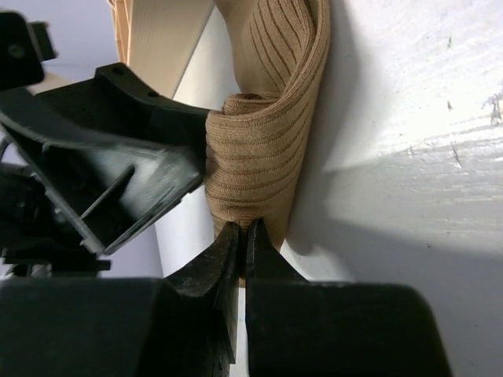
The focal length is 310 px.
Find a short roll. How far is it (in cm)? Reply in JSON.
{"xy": [255, 157], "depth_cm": 12.0}
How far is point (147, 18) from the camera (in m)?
0.22
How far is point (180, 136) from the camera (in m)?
0.17
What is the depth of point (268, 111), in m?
0.11
